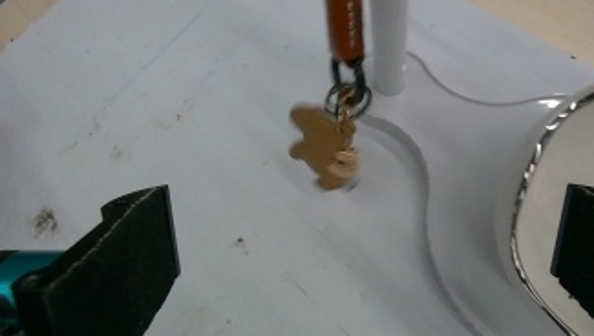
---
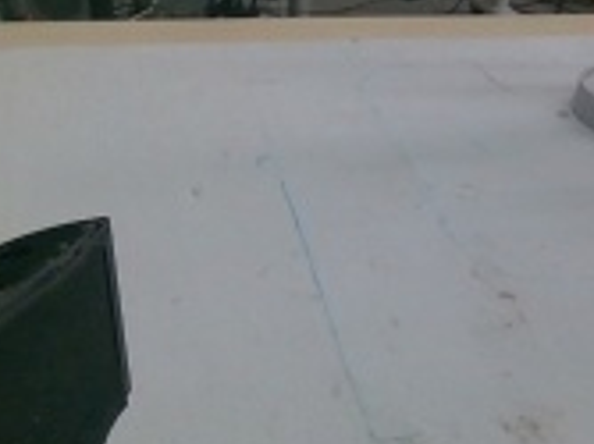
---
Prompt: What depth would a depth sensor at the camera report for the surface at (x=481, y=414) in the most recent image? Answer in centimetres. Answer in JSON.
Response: {"value_cm": 21.2}

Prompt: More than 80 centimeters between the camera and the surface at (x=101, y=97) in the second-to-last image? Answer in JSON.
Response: {"value": false}

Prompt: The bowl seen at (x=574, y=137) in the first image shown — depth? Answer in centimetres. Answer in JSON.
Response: {"value_cm": 17.3}

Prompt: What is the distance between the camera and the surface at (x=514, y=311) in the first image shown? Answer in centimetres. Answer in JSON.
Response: {"value_cm": 20.7}

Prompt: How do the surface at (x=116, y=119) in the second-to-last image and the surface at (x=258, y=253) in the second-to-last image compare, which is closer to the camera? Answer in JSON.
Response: {"value": "surface at (x=258, y=253) in the second-to-last image"}

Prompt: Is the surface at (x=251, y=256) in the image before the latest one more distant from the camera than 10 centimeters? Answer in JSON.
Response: {"value": true}

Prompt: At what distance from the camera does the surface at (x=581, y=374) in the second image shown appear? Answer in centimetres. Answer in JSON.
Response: {"value_cm": 22.3}

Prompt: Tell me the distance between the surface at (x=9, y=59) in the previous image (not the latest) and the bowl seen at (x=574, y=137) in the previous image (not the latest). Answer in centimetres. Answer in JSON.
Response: {"value_cm": 44.8}

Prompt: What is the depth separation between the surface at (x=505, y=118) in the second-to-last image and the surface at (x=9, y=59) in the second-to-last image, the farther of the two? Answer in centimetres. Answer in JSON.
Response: {"value_cm": 13.4}

